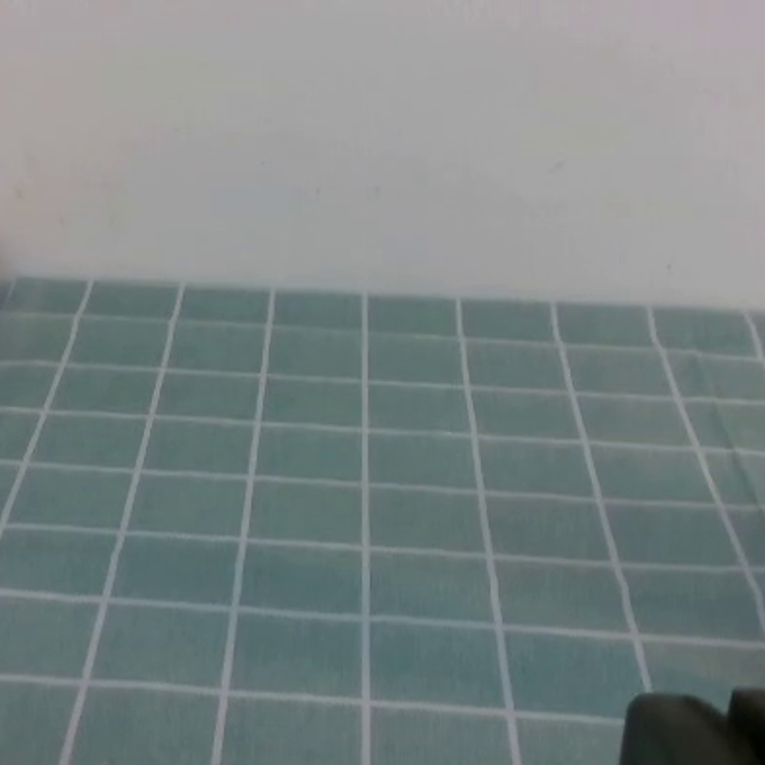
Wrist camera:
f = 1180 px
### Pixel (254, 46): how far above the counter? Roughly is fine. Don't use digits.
Five inches.

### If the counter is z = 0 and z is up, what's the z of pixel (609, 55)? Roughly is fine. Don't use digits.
Five inches.

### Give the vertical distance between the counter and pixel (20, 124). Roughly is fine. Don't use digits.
Three inches.

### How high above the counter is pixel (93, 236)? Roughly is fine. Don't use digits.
One inch.

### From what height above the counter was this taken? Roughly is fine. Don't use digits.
Twelve inches.

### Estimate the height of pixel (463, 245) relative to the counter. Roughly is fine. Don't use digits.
One inch.

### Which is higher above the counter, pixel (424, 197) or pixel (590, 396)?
Pixel (424, 197).

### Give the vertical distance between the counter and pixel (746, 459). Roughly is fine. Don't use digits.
Zero inches.

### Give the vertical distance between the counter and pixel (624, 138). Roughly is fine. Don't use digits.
Three inches.

